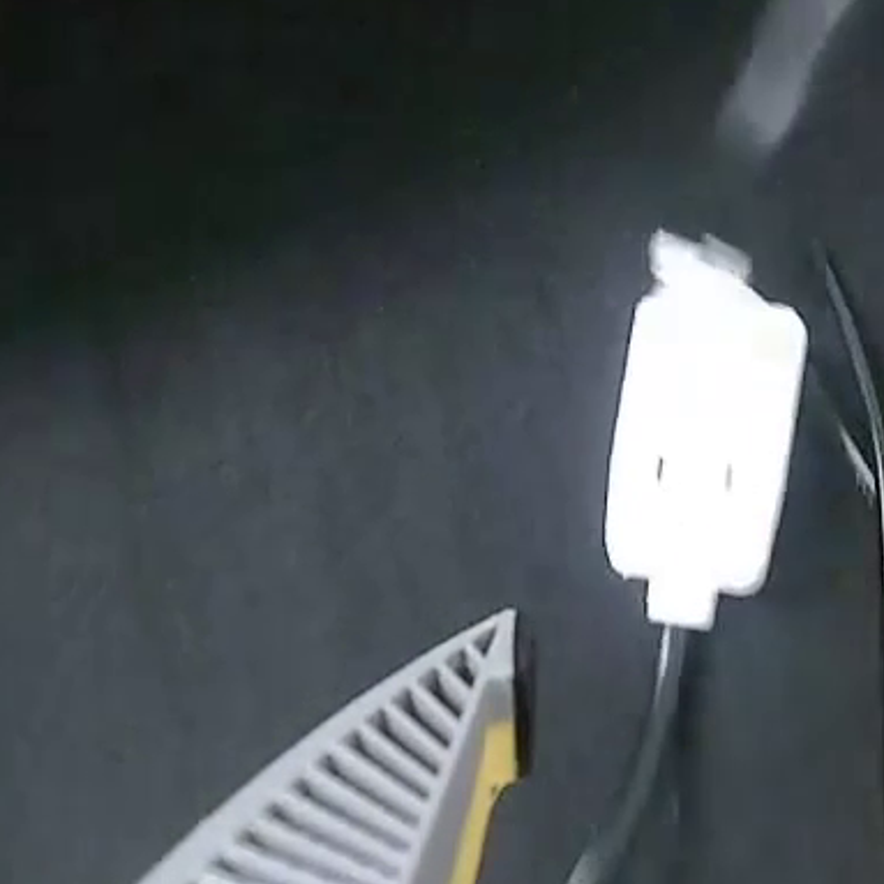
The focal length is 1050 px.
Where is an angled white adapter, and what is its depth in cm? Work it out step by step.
Location: (714, 358)
Edge pixels: (616, 420), (789, 449)
Size in pixels = √((789 − 616)² + (449 − 420)²) = 175 px
Real size ≈ 2.8 cm
Depth = focal length × real size / size in pixels = 1050 × 2.8 / 175 = 16.8 cm
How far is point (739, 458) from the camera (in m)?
0.166
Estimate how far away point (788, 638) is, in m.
0.180
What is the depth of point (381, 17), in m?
0.208
